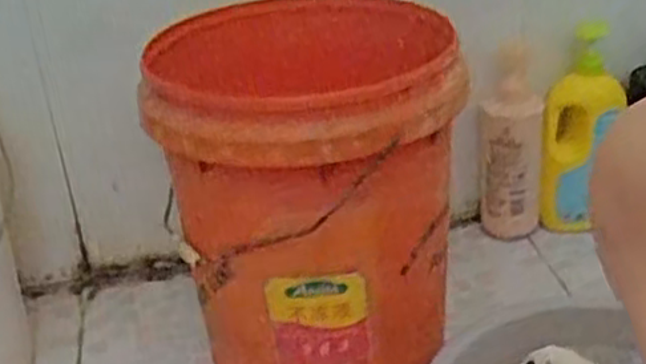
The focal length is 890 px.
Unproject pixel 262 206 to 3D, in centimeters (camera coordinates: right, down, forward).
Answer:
(-5.2, 2.1, 77.7)

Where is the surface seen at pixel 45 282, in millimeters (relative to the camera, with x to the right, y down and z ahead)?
(-351, 128, 1158)

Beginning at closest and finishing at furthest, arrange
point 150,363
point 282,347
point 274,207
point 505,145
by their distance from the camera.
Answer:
point 274,207 < point 282,347 < point 150,363 < point 505,145

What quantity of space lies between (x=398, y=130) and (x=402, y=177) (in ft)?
0.166

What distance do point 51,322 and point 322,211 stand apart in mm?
486

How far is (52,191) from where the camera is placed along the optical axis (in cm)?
104.0

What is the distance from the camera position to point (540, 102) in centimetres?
117.4

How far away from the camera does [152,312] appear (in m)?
1.160

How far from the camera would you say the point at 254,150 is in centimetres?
72.3

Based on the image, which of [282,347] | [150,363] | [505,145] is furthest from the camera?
[505,145]

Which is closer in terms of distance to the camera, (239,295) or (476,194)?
(239,295)

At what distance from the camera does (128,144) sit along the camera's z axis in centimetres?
103.4

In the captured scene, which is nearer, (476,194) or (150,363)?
(150,363)

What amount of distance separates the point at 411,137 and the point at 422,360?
10.99 inches

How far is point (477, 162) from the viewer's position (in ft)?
3.811

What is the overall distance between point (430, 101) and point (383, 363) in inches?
11.21

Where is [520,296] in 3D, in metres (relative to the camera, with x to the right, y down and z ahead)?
(0.254, 0.148, 1.133)

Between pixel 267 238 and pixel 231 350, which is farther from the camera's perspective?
pixel 231 350

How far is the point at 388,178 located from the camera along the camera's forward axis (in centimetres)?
79.7

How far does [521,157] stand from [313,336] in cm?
45.3

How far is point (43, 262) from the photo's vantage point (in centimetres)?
113.1

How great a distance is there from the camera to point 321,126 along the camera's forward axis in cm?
72.6

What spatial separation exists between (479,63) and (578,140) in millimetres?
221
